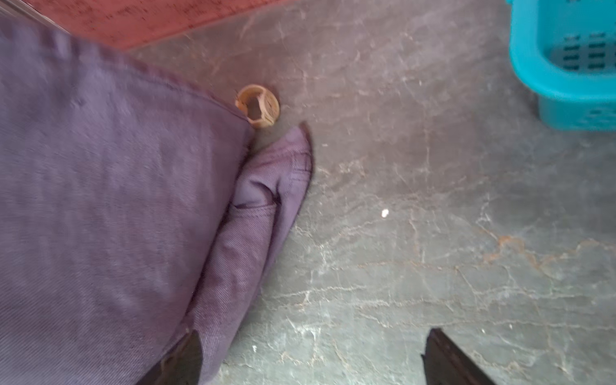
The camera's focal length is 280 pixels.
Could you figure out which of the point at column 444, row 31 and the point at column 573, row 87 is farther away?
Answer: the point at column 444, row 31
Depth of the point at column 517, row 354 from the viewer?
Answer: ~19.5 cm
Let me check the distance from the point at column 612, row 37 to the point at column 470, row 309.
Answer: ~22.8 cm
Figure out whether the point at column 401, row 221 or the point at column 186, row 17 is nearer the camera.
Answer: the point at column 401, row 221
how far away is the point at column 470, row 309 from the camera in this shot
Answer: ~21.4 cm
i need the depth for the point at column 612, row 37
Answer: ~21.5 cm
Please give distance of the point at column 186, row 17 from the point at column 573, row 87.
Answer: ~55.8 cm
